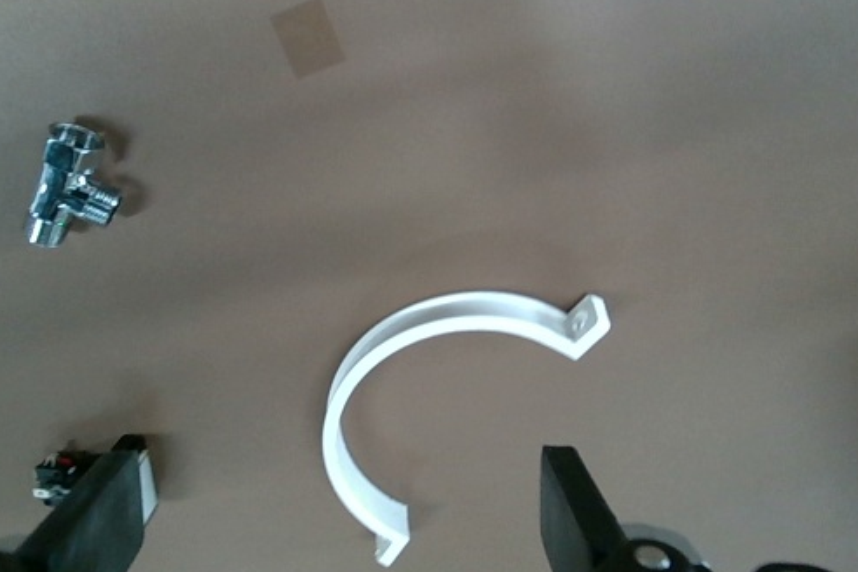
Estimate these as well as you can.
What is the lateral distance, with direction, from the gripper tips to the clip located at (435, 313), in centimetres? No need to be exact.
right: 3 centimetres

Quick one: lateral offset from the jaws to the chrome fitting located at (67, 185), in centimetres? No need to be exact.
left: 14 centimetres

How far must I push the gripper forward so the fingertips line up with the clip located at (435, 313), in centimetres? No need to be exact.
about 18 centimetres

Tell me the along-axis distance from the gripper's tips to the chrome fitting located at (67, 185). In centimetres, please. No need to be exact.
about 15 centimetres

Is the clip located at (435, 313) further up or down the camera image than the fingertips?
up

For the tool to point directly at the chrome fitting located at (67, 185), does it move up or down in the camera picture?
up

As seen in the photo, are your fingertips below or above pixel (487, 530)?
above

